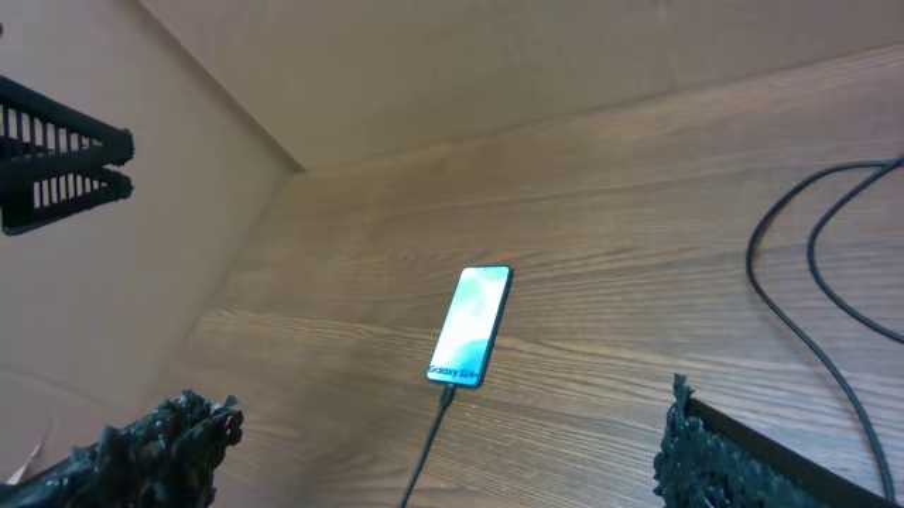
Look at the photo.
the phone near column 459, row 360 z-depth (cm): 53.4
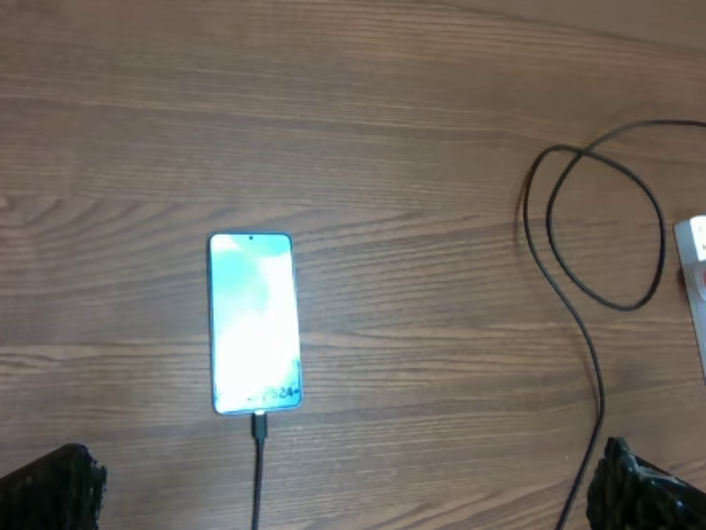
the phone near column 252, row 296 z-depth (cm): 46.3
